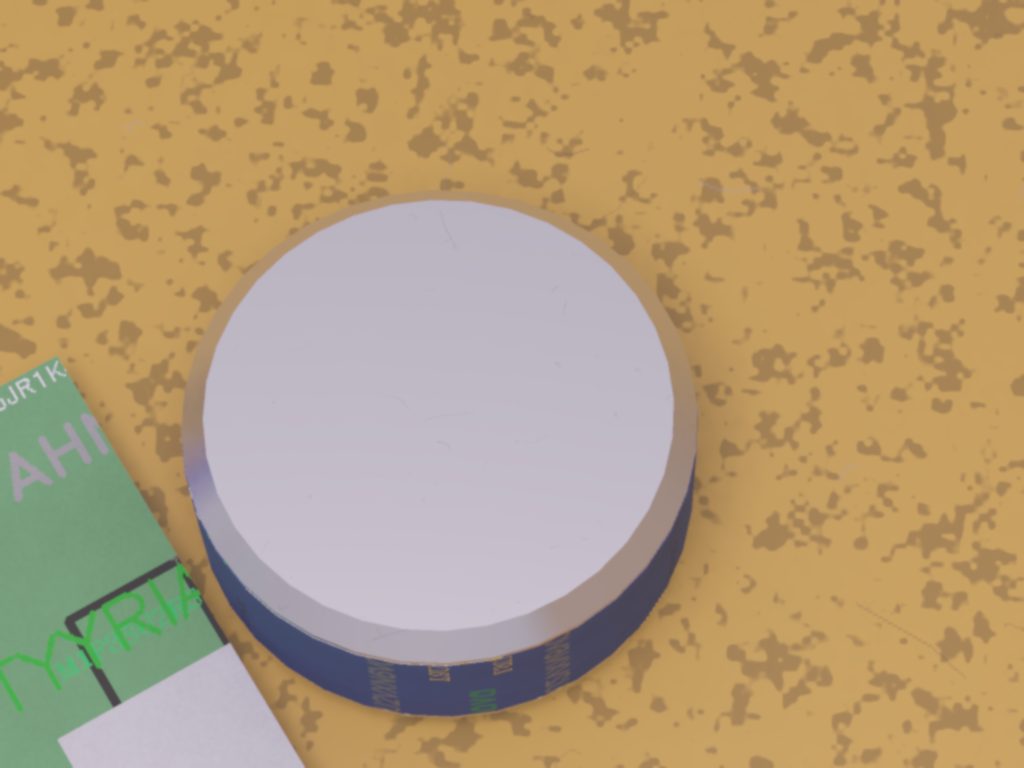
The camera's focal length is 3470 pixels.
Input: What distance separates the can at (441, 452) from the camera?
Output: about 22.2 in
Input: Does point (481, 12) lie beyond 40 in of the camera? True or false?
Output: false
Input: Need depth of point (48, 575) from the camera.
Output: about 23.0 in
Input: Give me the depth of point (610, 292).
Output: about 22.6 in
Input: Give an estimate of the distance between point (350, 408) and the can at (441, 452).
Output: about 0.7 in
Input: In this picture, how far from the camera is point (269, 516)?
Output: about 22.0 in
